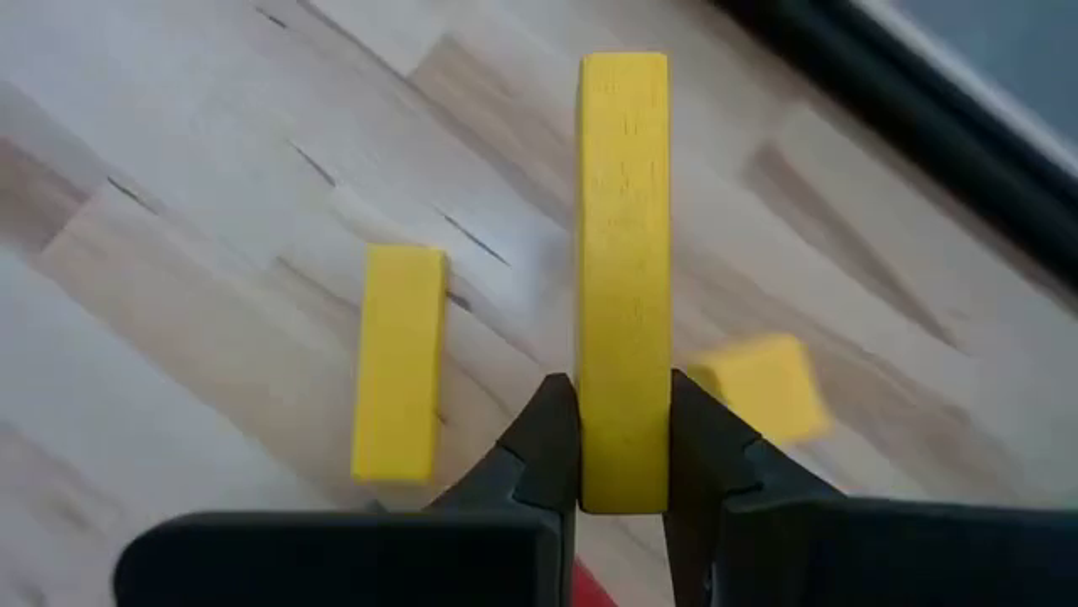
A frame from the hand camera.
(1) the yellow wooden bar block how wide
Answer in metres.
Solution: 0.015m
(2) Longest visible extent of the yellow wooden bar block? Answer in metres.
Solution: 0.076m
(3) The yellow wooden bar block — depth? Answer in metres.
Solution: 0.091m
